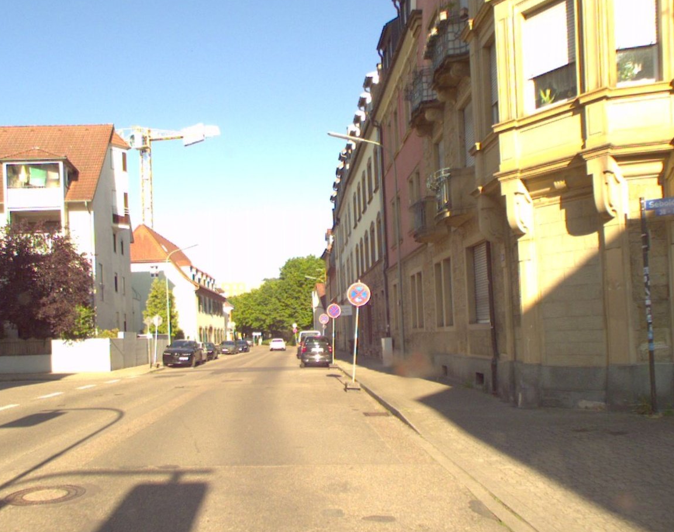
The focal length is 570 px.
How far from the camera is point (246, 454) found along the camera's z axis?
7.74 m

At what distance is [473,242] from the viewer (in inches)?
537

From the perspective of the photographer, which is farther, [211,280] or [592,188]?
[211,280]

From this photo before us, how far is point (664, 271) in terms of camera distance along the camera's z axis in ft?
31.5

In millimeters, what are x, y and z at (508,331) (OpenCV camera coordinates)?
(3232, 1308, 11370)

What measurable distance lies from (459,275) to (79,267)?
20.8 meters

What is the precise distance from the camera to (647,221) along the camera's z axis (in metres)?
9.64

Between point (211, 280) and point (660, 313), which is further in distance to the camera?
point (211, 280)

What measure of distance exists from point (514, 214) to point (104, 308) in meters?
28.9

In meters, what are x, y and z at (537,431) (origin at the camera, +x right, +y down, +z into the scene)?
(2.93, 2.47, 8.60)

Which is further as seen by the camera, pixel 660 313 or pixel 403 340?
pixel 403 340

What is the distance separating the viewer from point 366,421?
10404 mm

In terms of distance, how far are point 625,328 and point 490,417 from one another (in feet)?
8.15

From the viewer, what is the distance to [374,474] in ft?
21.7

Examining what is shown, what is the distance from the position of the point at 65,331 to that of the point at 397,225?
1780 cm

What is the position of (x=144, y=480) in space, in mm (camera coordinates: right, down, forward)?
(-2356, 2577, 6434)

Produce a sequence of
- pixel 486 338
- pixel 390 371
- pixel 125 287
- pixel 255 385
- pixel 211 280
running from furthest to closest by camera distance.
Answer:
1. pixel 211 280
2. pixel 125 287
3. pixel 390 371
4. pixel 255 385
5. pixel 486 338

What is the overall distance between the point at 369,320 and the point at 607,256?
2477 cm

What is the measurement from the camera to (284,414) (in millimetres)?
11485

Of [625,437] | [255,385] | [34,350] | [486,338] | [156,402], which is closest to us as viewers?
[625,437]

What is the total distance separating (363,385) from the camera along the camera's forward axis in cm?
1619

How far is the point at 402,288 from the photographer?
2227 cm

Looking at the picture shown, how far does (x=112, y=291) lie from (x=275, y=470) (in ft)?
106
